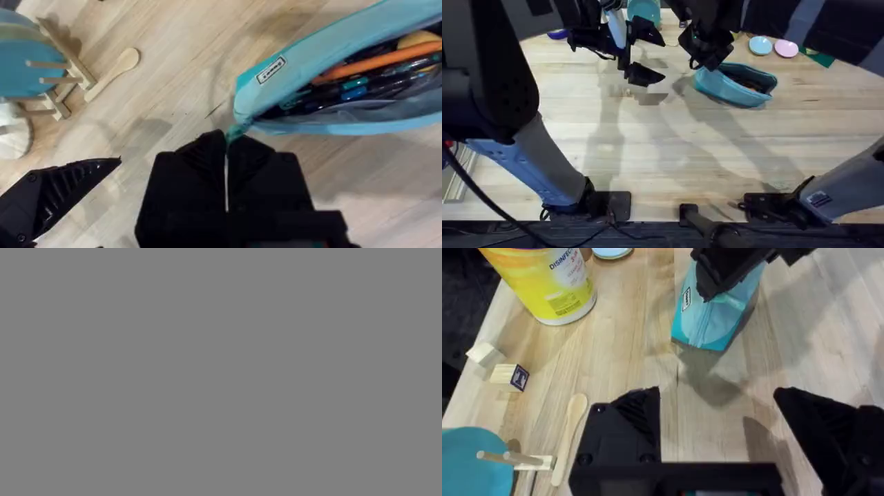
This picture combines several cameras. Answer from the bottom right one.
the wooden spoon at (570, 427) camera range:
311 mm
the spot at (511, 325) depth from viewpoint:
401 mm
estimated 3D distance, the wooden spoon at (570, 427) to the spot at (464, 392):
174 mm
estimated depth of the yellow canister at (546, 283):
318 mm
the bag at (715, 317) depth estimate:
287 mm
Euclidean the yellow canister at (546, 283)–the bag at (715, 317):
215 mm
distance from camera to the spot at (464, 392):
352 mm
